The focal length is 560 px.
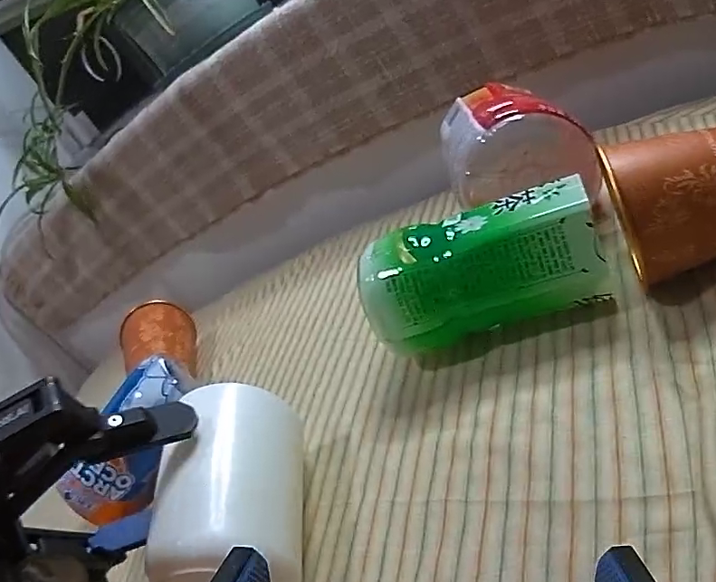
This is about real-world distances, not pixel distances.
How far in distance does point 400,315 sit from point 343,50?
237mm

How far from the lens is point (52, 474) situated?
0.190 metres

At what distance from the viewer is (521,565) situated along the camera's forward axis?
0.176 metres

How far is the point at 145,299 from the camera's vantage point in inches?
23.98

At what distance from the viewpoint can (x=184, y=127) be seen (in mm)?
459

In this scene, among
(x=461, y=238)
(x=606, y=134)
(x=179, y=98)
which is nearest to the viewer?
(x=461, y=238)

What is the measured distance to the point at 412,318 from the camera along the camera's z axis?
25.9cm

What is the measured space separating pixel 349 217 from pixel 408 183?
6.3 cm

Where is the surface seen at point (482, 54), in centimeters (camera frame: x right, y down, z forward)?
(8.3, -17.5, 37.3)

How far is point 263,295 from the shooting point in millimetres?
480

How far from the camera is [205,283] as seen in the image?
57.8cm

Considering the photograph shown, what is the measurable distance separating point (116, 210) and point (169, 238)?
2.59 inches

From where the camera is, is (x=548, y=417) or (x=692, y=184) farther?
(x=548, y=417)

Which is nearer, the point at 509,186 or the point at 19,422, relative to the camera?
the point at 19,422

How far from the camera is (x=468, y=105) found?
1.058 feet

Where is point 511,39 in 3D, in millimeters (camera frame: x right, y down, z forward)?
(101, -184, 360)

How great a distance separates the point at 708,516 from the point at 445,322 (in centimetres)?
14.7

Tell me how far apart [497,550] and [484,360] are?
10.3 centimetres

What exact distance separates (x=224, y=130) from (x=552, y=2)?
276mm

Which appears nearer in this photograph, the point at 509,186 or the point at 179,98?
the point at 509,186

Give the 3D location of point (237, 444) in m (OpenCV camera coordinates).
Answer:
(-0.054, 0.066, 0.236)

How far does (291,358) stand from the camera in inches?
14.83

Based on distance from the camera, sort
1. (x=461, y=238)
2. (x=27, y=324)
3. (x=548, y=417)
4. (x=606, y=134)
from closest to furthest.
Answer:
1. (x=548, y=417)
2. (x=461, y=238)
3. (x=606, y=134)
4. (x=27, y=324)
